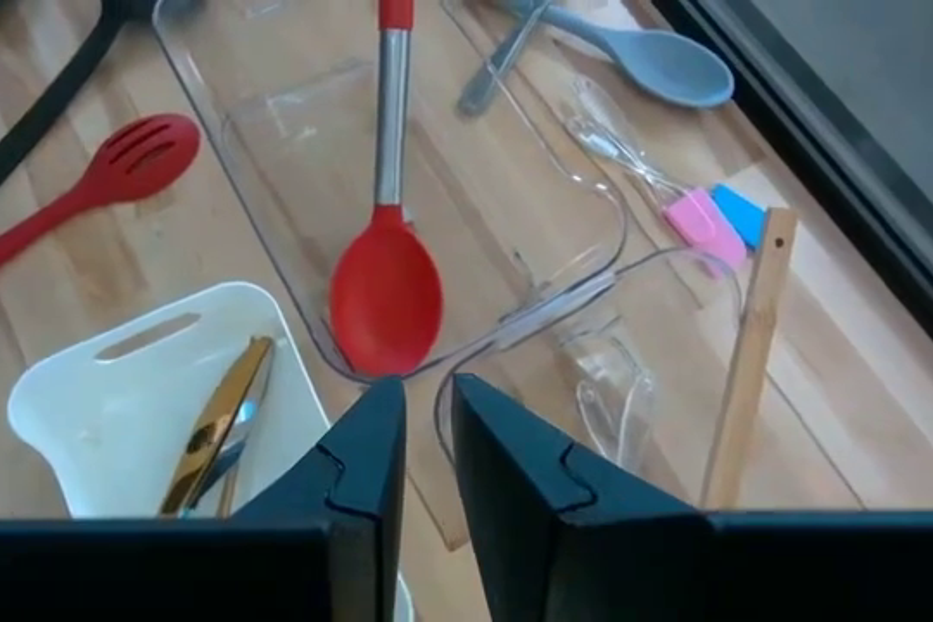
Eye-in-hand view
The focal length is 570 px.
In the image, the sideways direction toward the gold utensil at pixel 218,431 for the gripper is left.
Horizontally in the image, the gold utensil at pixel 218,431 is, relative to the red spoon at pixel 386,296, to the left.
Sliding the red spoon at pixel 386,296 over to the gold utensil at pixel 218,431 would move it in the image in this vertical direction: down.
